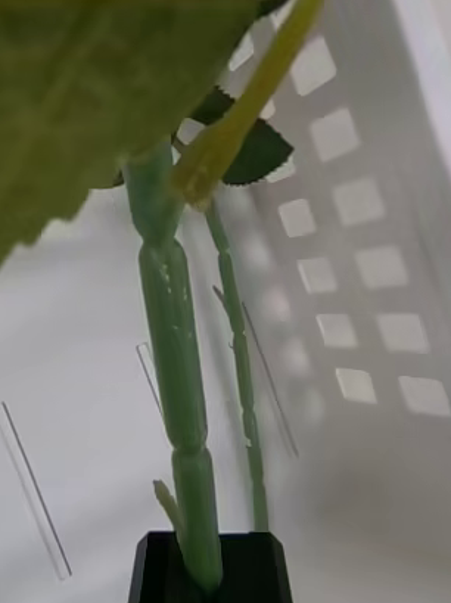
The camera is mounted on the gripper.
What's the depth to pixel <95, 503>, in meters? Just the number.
0.232
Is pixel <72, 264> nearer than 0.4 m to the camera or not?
Yes.
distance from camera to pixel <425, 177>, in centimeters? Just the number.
17.9
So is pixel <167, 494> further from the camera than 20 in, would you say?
No.
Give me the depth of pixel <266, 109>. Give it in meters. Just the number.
0.228
